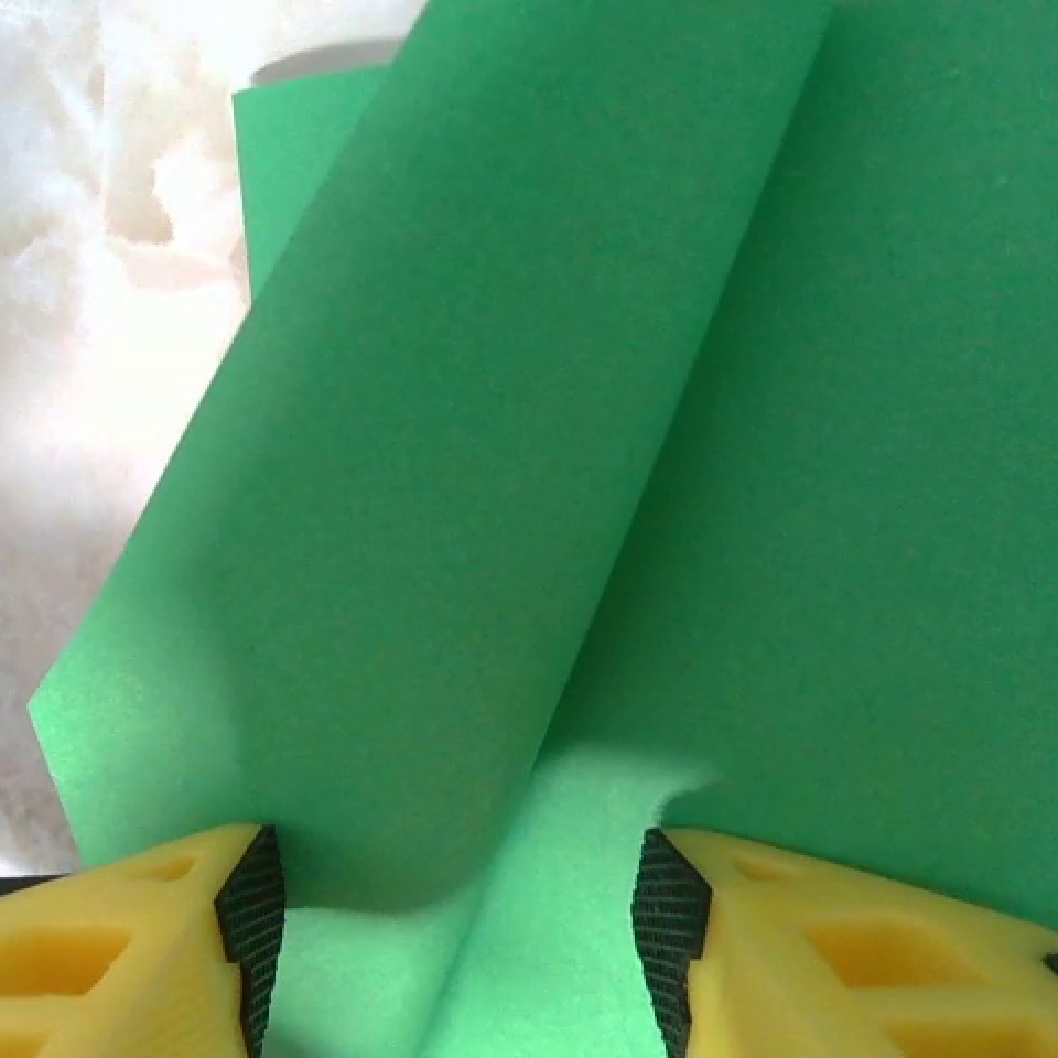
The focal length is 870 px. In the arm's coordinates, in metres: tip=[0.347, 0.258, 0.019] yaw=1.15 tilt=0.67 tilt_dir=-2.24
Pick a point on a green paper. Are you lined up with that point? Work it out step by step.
Green paper: at (327, 640)
Where the gripper would land if it went straight down: (469, 866)
Offset right in the image ~ -0.009 m
Offset up in the image ~ 0.028 m
Image right, in the arm's axes = (cos(yaw), sin(yaw)) = (cos(1.15), sin(1.15)) = (0.408, 0.913)
Image up, in the arm's axes = (-sin(yaw), cos(yaw)) = (-0.913, 0.408)
Move = offset right * image right + offset up * image up = -0.009 * (0.408, 0.913) + 0.028 * (-0.913, 0.408) = (-0.029, 0.003) m
New position = tip + move = (0.347, 0.258) + (-0.029, 0.003) = (0.318, 0.261) m
Length of the move = sqrt((-0.029)**2 + 0.003**2) = 0.029 m
Lined up (within 0.02 m)? 0.029 >= 0.02, so no
